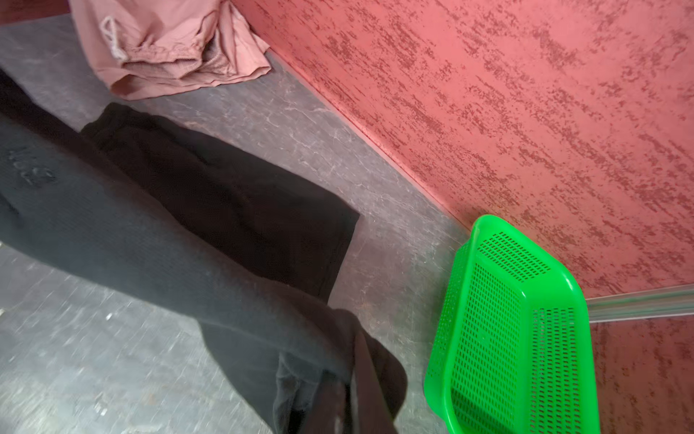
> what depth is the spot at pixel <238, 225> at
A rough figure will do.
approximately 386 millimeters
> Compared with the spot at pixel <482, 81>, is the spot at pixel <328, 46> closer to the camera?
no
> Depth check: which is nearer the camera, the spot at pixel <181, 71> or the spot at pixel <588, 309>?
the spot at pixel <181, 71>
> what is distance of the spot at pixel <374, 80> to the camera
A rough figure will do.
approximately 529 millimeters
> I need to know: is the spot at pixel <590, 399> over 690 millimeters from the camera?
no
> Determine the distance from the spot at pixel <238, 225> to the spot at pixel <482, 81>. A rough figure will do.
approximately 463 millimeters
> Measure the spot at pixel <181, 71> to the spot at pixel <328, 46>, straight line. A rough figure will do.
approximately 300 millimeters
